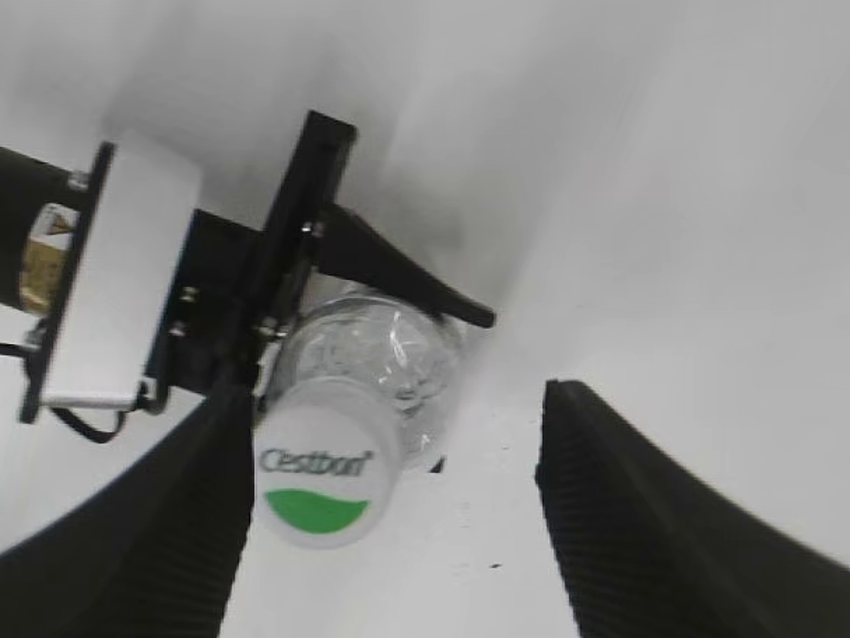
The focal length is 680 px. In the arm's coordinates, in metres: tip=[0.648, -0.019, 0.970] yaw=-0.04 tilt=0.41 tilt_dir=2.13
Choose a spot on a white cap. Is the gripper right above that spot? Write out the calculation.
White cap: at (326, 445)
Spot straight below the gripper: (399, 434)
Error right in the image ≈ -0.006 m
Error up in the image ≈ 0.004 m
Image right, in the arm's axes = (cos(yaw), sin(yaw)) = (cos(-0.04), sin(-0.04)) = (0.999, -0.040)
Image up, in the arm's axes = (-sin(yaw), cos(yaw)) = (0.040, 0.999)
Move = error right · image right + error up · image up = -0.006 · (0.999, -0.040) + 0.004 · (0.040, 0.999) = (-0.006, 0.004) m
New position = tip + move = (0.648, -0.019) + (-0.006, 0.004) = (0.642, -0.015) m
Distance to move = √((-0.006)² + 0.004²) = 0.007 m
Lined up (within 0.02 m)? 0.007 < 0.02, so yes
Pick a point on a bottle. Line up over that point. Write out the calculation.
Bottle: at (351, 421)
Spot straight below the gripper: (399, 434)
Error right in the image ≈ -0.003 m
Error up in the image ≈ 0.008 m
Image right, in the arm's axes = (cos(yaw), sin(yaw)) = (cos(-0.04), sin(-0.04)) = (0.999, -0.040)
Image up, in the arm's axes = (-sin(yaw), cos(yaw)) = (0.040, 0.999)
Move = error right · image right + error up · image up = -0.003 · (0.999, -0.040) + 0.008 · (0.040, 0.999) = (-0.003, 0.008) m
New position = tip + move = (0.648, -0.019) + (-0.003, 0.008) = (0.645, -0.011) m
Distance to move = √((-0.003)² + 0.008²) = 0.009 m
Lined up already (within 0.02 m)? 0.009 < 0.02, so yes
